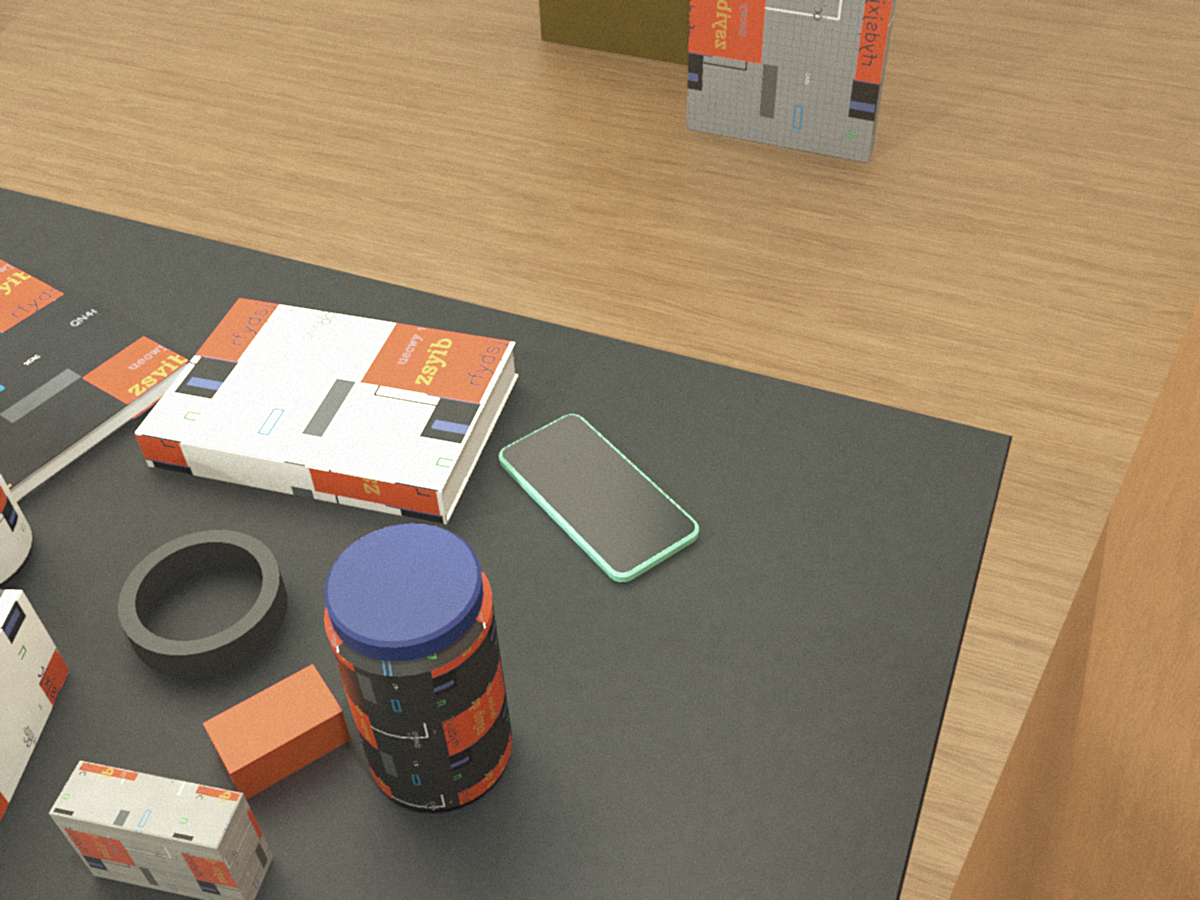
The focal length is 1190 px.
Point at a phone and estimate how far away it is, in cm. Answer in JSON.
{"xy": [599, 497], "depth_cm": 78.6}
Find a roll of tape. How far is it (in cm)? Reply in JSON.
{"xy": [221, 644], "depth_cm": 69.1}
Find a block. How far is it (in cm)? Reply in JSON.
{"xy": [278, 731], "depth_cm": 64.3}
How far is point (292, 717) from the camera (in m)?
0.649
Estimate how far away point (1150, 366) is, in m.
2.103
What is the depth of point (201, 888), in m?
0.597
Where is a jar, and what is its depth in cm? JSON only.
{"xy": [420, 663], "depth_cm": 54.6}
